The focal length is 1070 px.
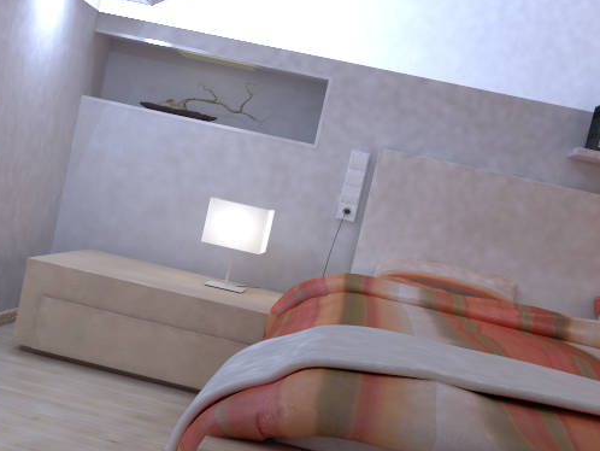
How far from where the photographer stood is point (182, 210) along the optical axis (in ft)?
14.9

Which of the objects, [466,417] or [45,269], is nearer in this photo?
[466,417]

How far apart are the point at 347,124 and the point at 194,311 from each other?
4.15 ft

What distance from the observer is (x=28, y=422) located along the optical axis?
275 cm

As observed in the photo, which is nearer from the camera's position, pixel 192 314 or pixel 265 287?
pixel 192 314

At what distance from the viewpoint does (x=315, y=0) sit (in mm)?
4505

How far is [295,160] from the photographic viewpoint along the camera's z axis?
14.8 feet

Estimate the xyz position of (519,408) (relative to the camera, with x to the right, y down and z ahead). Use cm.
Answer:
(34, 29, 169)

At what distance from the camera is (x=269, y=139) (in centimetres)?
452

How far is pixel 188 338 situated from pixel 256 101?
61.1 inches

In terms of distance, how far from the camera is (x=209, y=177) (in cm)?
454

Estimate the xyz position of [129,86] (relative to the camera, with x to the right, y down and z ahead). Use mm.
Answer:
(-773, -628, 4860)

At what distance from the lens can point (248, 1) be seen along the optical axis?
4519mm

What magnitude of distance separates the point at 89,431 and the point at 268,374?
1.26 metres

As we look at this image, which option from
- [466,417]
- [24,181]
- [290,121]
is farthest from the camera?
[290,121]

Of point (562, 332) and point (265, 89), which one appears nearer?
point (562, 332)

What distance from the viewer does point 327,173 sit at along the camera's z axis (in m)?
4.51

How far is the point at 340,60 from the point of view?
14.8 ft

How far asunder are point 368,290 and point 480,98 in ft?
4.58

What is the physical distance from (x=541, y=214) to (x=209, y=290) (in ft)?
4.56

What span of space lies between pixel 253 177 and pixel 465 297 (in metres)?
1.27

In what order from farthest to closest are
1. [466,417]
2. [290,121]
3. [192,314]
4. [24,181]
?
[290,121]
[24,181]
[192,314]
[466,417]

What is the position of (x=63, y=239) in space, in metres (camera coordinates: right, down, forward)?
(-1.03, 0.06, 4.59)
